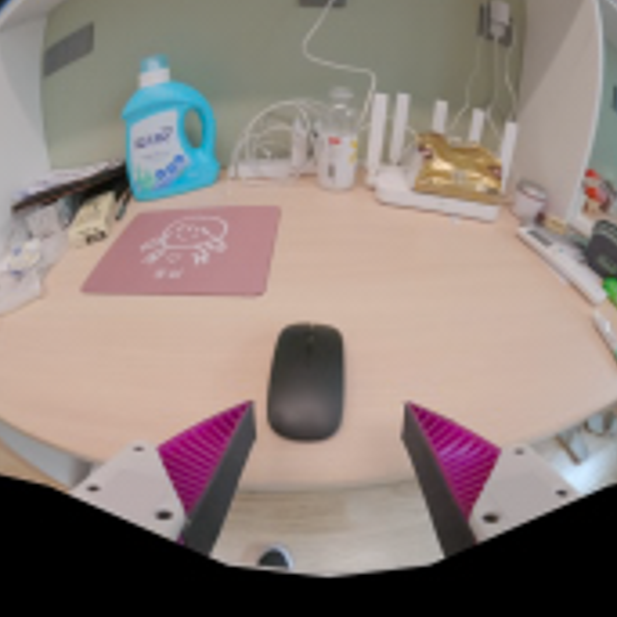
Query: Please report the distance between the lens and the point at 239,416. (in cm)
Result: The point at 239,416 sits about 13.9cm away.
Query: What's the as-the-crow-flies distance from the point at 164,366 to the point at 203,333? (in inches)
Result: They're about 2.1in apart.
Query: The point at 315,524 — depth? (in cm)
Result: Its depth is about 77.3cm.
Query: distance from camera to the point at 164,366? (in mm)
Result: Roughly 267mm from the viewpoint.
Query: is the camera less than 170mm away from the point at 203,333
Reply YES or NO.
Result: NO
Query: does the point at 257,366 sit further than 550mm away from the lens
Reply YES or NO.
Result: NO
